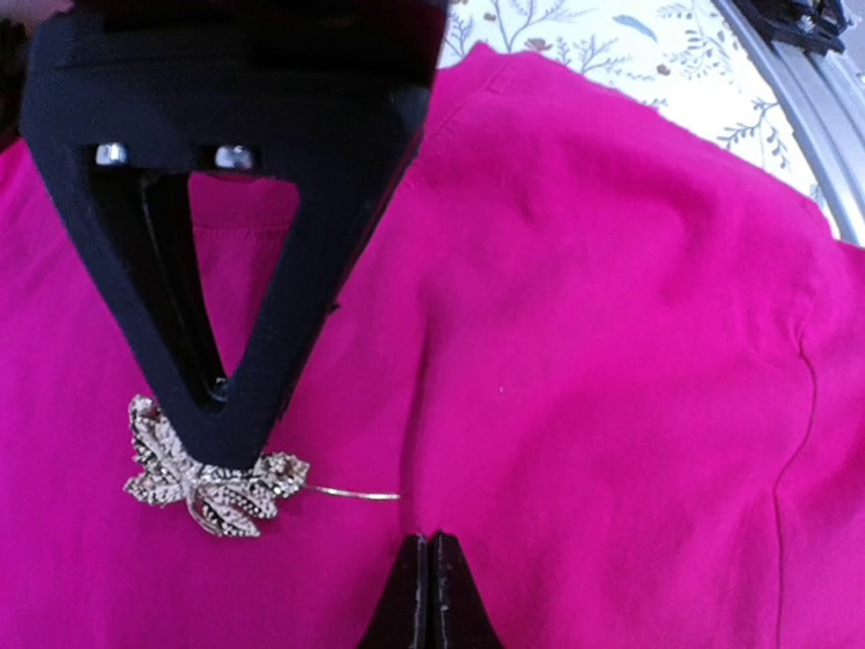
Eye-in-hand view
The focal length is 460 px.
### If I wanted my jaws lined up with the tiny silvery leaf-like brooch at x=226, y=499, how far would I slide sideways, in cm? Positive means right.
-5

